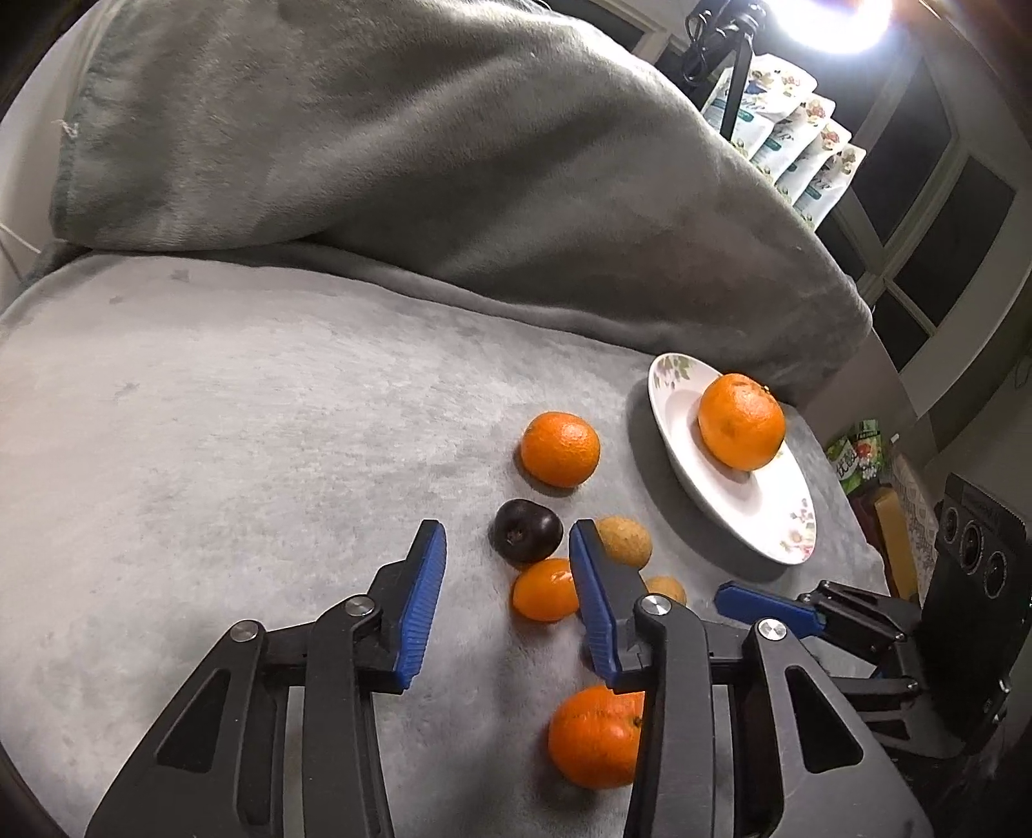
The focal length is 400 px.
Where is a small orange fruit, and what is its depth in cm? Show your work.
Pixel: (560, 449)
Edges: (525, 432), (595, 467)
Size in pixels = √((595 - 525)² + (467 - 432)²) = 78 px
Real size ≈ 3.6 cm
Depth = focal length × real size / size in pixels = 400 × 3.6 / 78 = 18.5 cm
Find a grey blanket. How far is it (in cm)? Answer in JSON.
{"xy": [496, 152], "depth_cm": 18.2}
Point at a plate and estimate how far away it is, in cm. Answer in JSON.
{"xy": [765, 505], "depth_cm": 25.6}
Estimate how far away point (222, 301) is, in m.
0.166
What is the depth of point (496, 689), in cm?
11.7
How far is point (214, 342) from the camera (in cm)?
15.0
